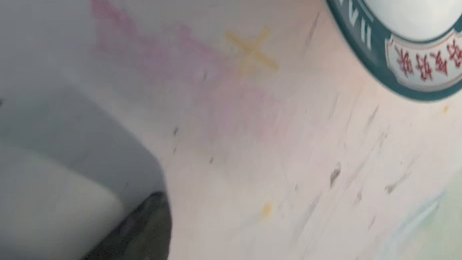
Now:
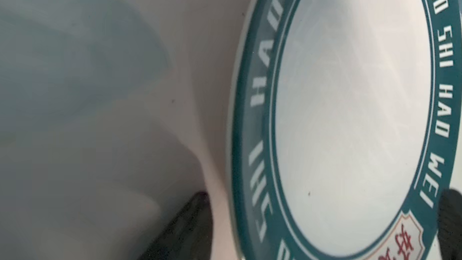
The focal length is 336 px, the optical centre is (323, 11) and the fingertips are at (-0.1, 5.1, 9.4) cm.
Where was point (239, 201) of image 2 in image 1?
out of view
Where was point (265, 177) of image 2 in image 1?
out of view
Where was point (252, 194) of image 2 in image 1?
out of view
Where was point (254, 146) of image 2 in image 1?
out of view
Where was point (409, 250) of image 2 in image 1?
[461, 60]
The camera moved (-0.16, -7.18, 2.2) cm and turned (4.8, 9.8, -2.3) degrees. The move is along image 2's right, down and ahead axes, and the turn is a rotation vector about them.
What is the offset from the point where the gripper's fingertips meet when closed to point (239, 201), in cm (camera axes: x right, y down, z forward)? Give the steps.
Match in image 1: out of view, so can't triangulate
Depth ≈ 8.5 cm
Right of the camera ≈ -2.1 cm
Down from the camera ≈ 4.5 cm
From the fingertips = (right, down, depth) − fingertips = (-2.1, 4.5, 8.5) − (-0.1, 5.1, 9.4) = (-2.0, -0.6, -0.9) cm
Between the fingers? maybe
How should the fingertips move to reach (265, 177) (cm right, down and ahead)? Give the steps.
Match in image 1: out of view, so can't triangulate
Depth ≈ 10.2 cm
Right of the camera ≈ -1.8 cm
Down from the camera ≈ 4.7 cm
From the fingertips = (right, down, depth) − fingertips = (-1.8, 4.7, 10.2) − (-0.1, 5.1, 9.4) = (-1.7, -0.4, 0.8) cm
Between the fingers? maybe
